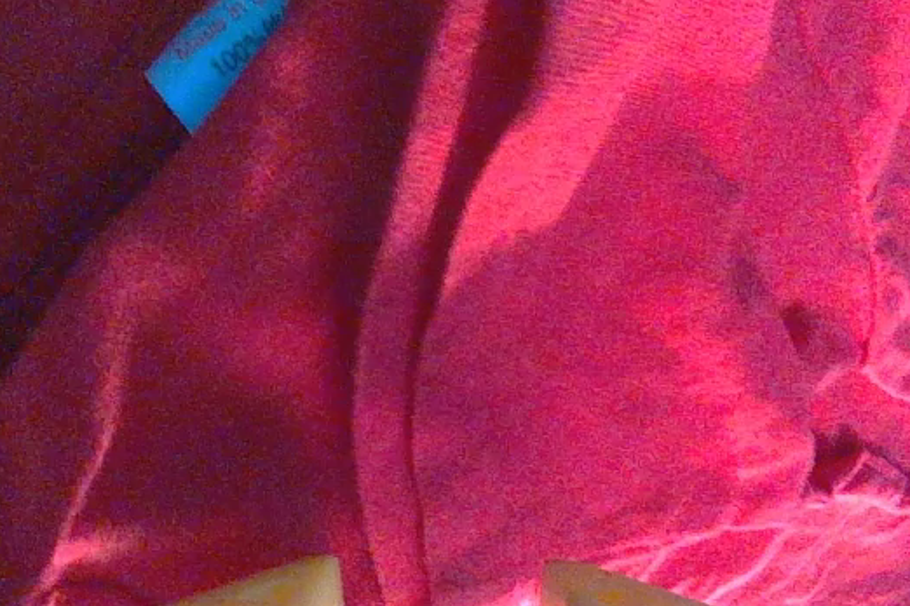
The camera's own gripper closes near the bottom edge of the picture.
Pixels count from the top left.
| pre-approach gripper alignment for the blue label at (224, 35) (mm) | 25 left and 70 up |
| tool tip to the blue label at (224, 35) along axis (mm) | 17 |
